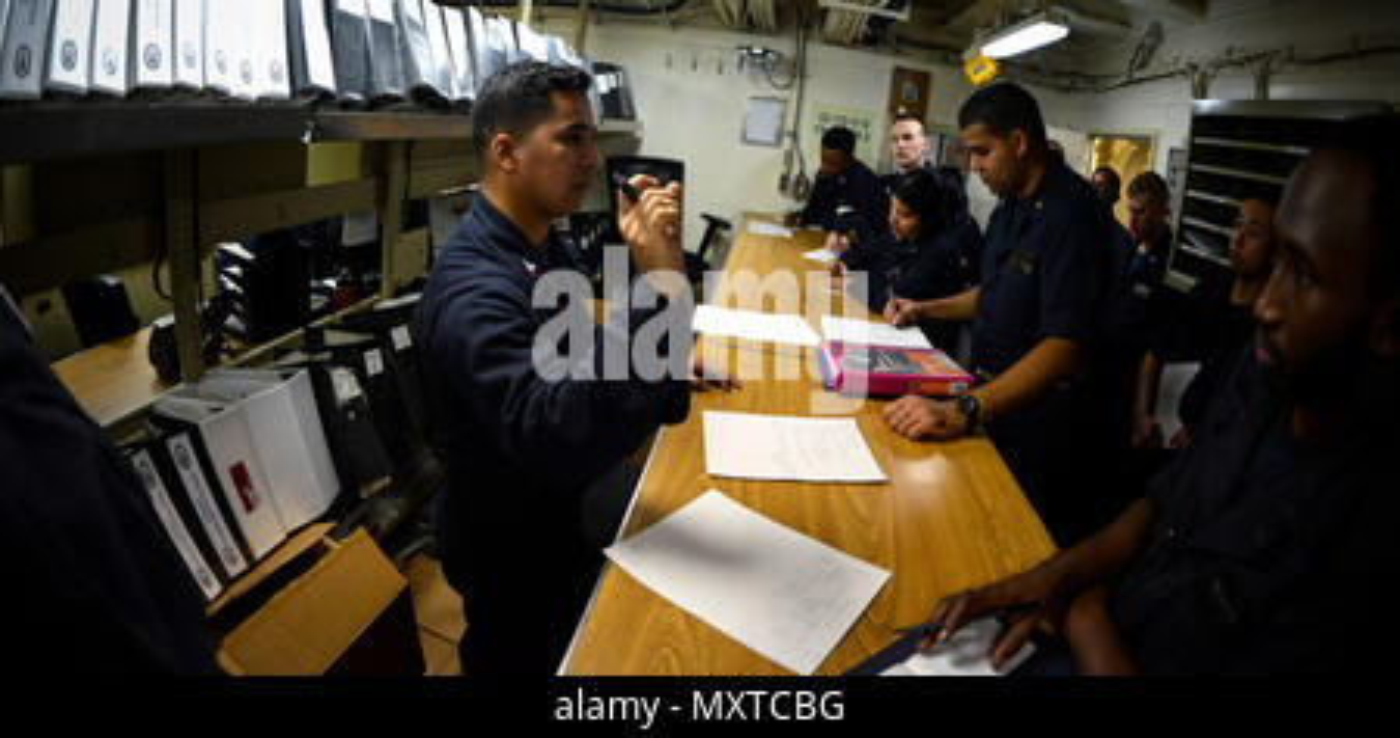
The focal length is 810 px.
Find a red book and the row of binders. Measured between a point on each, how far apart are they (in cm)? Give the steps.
Red book: at (891, 372), depth ~ 160.3 cm
Row of binders: at (281, 443), depth ~ 156.5 cm
Offset across the image ~ 119.1 cm
Depth offset = 160.3 - 156.5 = 3.8 cm
Total distance = sqrt(offset across the image**2 + depth offset**2) = sqrt(119.1**2 + 3.8**2) = 119.2 cm
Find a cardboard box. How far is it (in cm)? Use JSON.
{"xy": [322, 615], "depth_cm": 150.5}
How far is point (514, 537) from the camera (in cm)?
126.1
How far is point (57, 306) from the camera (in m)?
1.802
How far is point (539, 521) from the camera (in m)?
1.275
